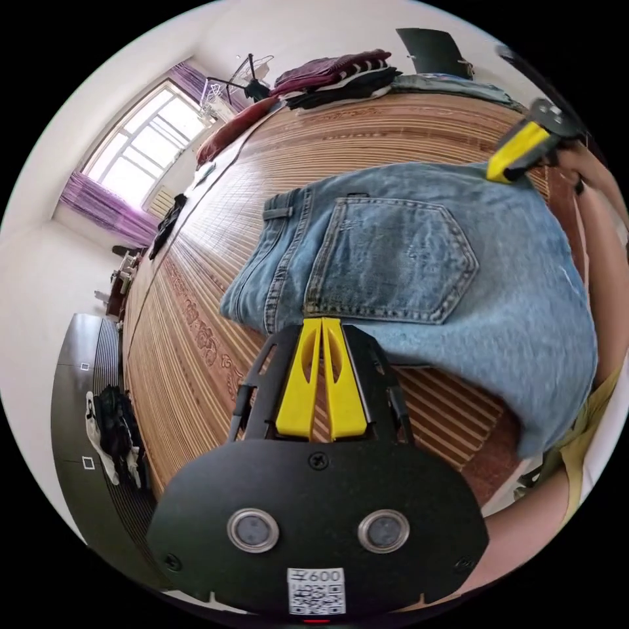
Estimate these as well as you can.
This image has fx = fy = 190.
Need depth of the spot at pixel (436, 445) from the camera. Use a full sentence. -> Along the camera's viewing axis, the spot at pixel (436, 445) is 19.3 cm out.
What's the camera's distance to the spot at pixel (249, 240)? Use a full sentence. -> The spot at pixel (249, 240) is at a depth of 50.1 cm.
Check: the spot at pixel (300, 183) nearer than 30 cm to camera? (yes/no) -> No
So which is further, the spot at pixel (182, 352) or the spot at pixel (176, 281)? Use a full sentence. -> Of the spot at pixel (182, 352) and the spot at pixel (176, 281), the one farther from the camera is the spot at pixel (176, 281).
